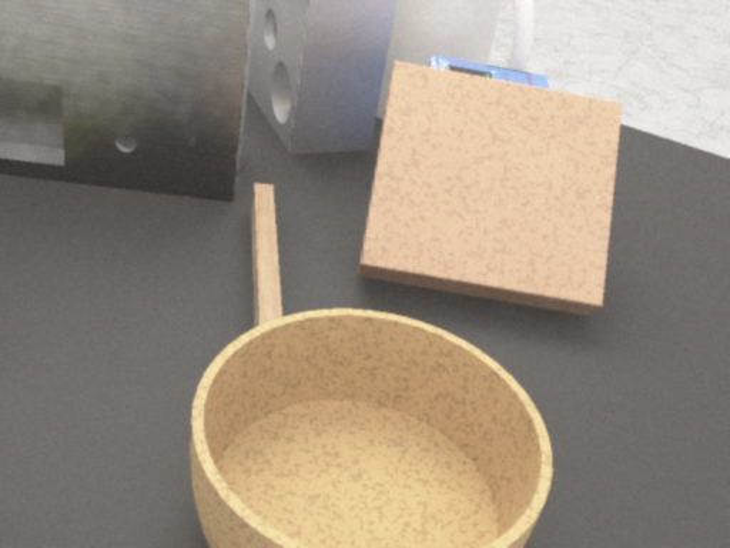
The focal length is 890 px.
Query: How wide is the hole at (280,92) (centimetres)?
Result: 3.2 centimetres
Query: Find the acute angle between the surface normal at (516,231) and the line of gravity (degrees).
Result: 42°
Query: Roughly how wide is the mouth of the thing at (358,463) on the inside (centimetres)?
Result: 9.6 centimetres
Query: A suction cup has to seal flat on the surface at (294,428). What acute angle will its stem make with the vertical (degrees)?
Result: 0°
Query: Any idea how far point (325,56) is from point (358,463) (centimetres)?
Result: 22.7 centimetres
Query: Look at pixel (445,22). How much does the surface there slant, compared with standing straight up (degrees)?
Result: 0°
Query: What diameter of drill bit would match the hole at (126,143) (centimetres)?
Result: 0.9 centimetres
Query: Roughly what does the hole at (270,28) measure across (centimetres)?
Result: 2.1 centimetres
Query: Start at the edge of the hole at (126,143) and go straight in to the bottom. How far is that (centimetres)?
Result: 0.3 centimetres
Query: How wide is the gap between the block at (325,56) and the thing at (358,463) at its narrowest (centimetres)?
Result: 18.4 centimetres
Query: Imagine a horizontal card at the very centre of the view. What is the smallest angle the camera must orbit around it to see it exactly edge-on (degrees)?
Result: 35°
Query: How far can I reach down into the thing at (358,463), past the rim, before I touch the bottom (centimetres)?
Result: 3.4 centimetres
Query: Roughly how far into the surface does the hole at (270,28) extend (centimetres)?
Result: 0.6 centimetres
